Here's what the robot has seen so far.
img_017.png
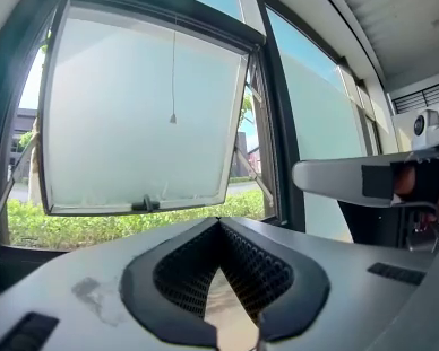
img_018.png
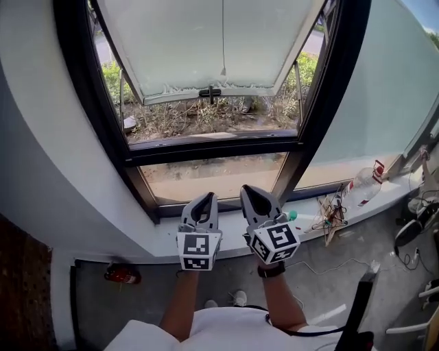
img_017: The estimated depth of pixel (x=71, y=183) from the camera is 541 mm.
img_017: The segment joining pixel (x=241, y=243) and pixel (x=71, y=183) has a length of 725 mm.
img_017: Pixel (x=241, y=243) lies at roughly 92 mm from the camera.
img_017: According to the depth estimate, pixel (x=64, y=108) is 437 mm from the camera.
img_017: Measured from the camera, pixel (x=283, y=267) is 66 mm away.
